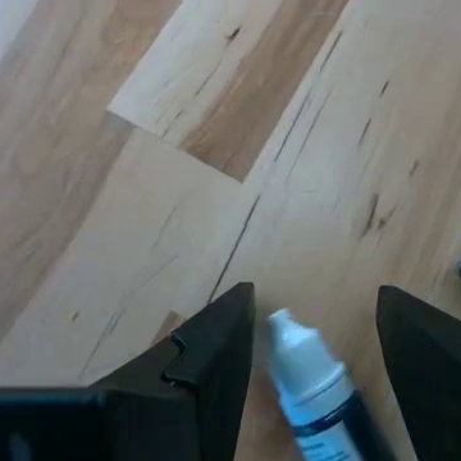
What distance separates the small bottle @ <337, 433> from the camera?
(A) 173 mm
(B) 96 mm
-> B
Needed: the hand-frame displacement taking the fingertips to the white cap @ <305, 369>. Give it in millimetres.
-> Left by 5 mm / down by 9 mm / back by 14 mm
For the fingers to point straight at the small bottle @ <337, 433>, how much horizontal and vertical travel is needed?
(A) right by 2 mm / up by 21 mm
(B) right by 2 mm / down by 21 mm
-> B
